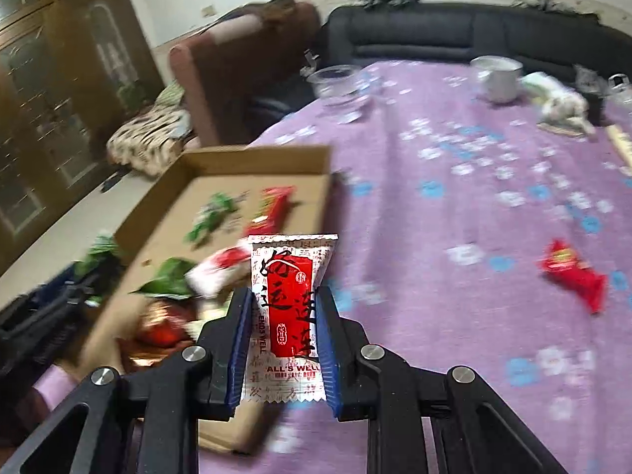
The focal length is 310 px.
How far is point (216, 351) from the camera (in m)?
0.080
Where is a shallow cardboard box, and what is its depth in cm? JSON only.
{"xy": [151, 234], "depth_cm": 33.2}
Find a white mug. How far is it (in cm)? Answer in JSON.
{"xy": [496, 74], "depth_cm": 34.8}
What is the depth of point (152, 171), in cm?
199.7
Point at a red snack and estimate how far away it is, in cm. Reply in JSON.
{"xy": [267, 222], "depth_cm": 27.9}
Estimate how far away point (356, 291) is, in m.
0.211
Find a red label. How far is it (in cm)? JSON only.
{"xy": [289, 274], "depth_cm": 11.9}
